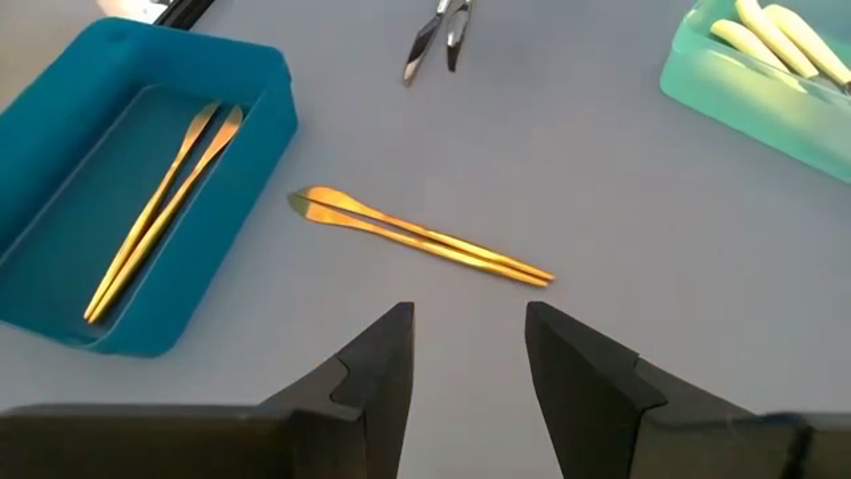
Which way should you move, and how far in each direction, so you point directly at the pale yellow utensil at column 200, row 124? (in cm) Roughly is fine. Return JSON. Positive means right and up.
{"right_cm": -22, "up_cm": 2}
Current distance from fingertips to the brown-gold utensil at column 116, row 288? (in cm) Roughly is fine. Return JSON.
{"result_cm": 32}
how far forward along the gripper's axis is the pale yellow utensil at column 200, row 124 relative to the finger tips
(in cm) Roughly is fine. Return JSON.
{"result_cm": 31}
